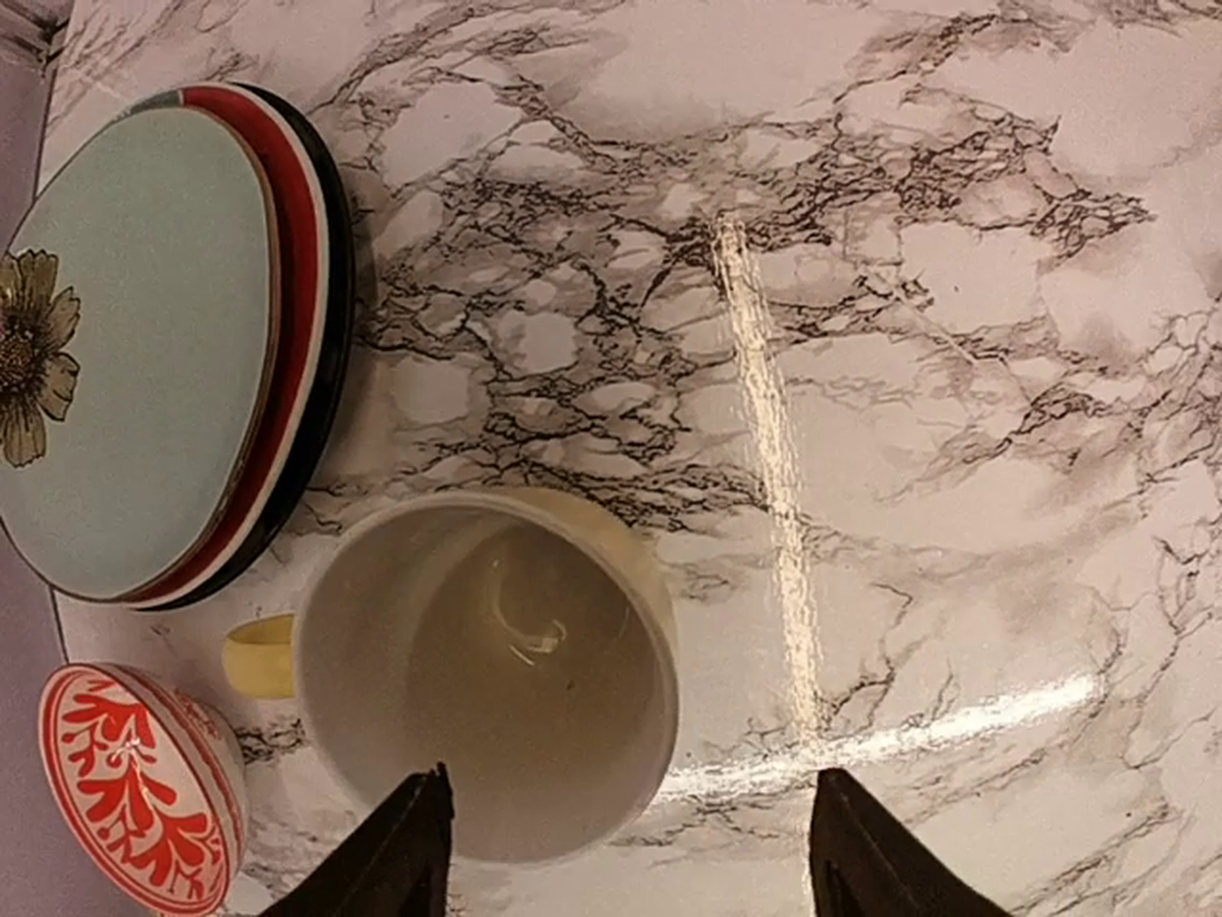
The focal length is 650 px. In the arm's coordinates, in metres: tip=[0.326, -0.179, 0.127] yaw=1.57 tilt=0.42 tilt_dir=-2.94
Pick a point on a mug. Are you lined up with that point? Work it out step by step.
Mug: pixel (485, 631)
Where the gripper would land: (641, 742)
Gap right in the image ≈ -0.059 m
Gap up in the image ≈ -0.002 m
Image right, in the arm's axes = (cos(yaw), sin(yaw)) = (cos(1.57), sin(1.57)) = (0.001, 1.000)
Image up, in the arm's axes = (-sin(yaw), cos(yaw)) = (-1.000, 0.001)
Move = gap right × image right + gap up × image up = -0.059 × (0.001, 1.000) + (-0.002) × (-1.000, 0.001) = (0.002, -0.059) m
New position = tip + move = (0.326, -0.179) + (0.002, -0.059) = (0.328, -0.238) m
Length of the move = √(0.002² + (-0.059)²) = 0.059 m
Lined up (within 0.02 m)? 0.059 ≥ 0.02, so no
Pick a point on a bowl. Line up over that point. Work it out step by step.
Bowl: pixel (142, 759)
Where the gripper would land: (641, 742)
Gap right in the image ≈ -0.237 m
Gap up in the image ≈ -0.078 m
Image right, in the arm's axes = (cos(yaw), sin(yaw)) = (cos(1.57), sin(1.57)) = (0.001, 1.000)
Image up, in the arm's axes = (-sin(yaw), cos(yaw)) = (-1.000, 0.001)
Move = gap right × image right + gap up × image up = -0.237 × (0.001, 1.000) + (-0.078) × (-1.000, 0.001) = (0.078, -0.237) m
New position = tip + move = (0.326, -0.179) + (0.078, -0.237) = (0.404, -0.416) m
Length of the move = √(0.078² + (-0.237)²) = 0.250 m
Lined up already (within 0.02 m)? 0.250 ≥ 0.02, so no
